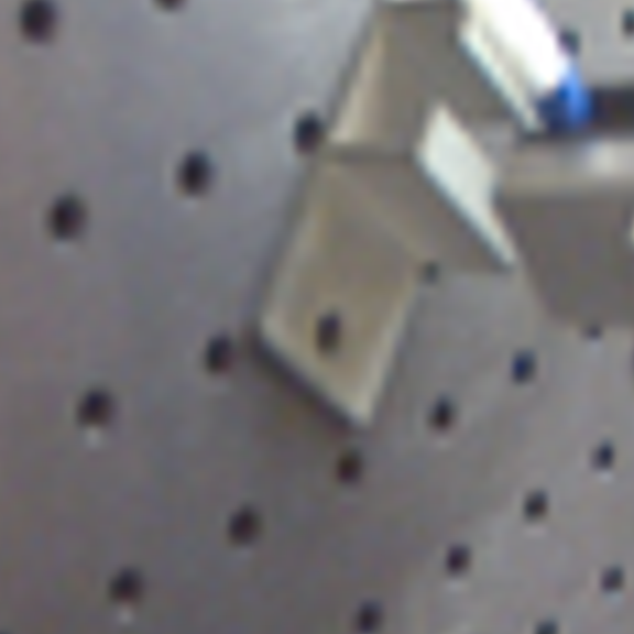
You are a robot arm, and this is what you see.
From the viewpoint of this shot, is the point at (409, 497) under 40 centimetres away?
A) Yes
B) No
A)

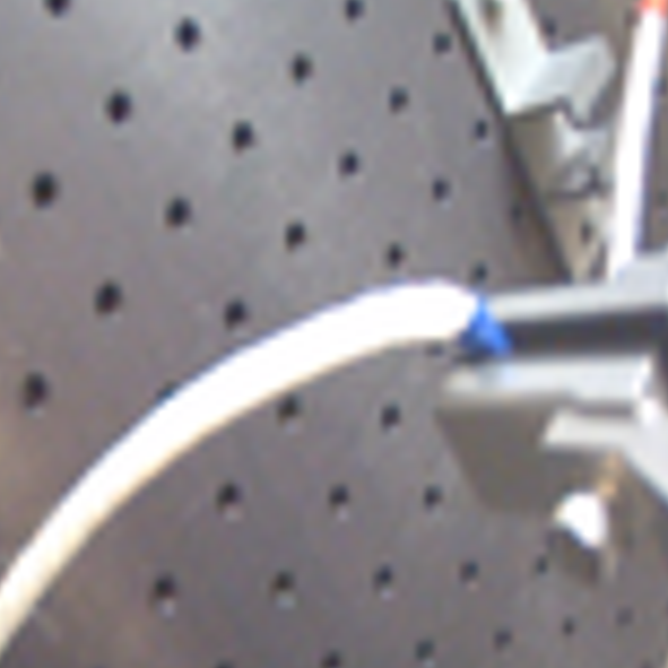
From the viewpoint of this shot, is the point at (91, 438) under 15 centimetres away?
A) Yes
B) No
B)

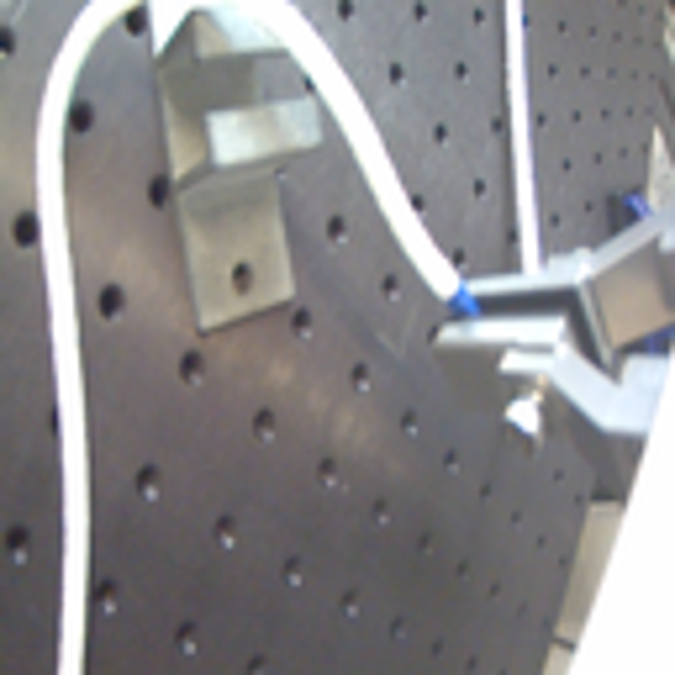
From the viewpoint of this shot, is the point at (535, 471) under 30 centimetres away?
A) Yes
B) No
A)

